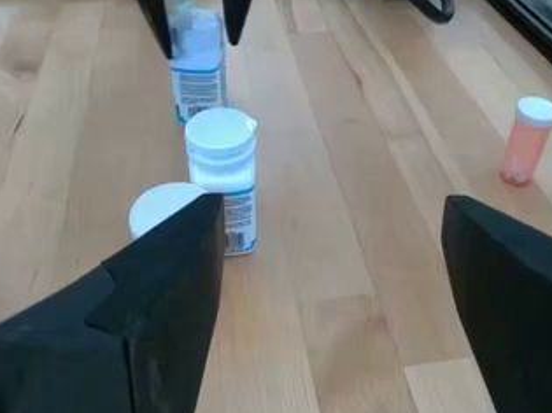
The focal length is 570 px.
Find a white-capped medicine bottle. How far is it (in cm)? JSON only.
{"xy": [197, 63], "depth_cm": 42.3}
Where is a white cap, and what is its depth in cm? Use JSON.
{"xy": [158, 196], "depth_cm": 30.0}
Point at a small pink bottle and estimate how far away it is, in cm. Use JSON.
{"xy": [535, 118], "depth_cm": 37.2}
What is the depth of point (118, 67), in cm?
52.8
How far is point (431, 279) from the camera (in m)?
0.340
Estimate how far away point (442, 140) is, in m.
0.446
